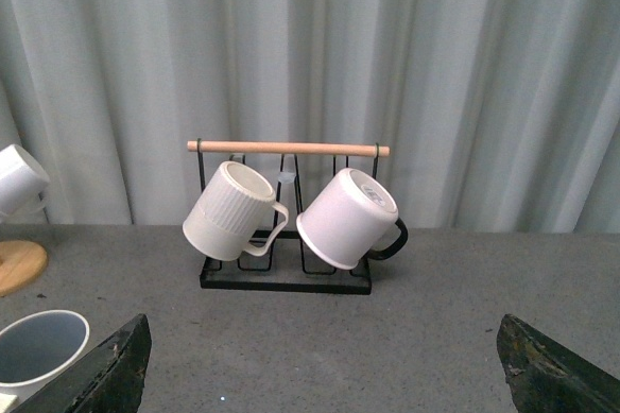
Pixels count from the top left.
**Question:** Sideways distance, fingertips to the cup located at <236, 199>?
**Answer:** 2.3 inches to the left

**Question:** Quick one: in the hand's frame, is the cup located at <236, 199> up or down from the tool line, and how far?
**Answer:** 5.4 inches down

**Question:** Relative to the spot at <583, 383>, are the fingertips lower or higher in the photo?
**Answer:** higher

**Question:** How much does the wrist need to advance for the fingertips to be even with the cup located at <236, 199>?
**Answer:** 13.8 inches

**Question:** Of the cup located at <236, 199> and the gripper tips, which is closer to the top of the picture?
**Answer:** the cup located at <236, 199>

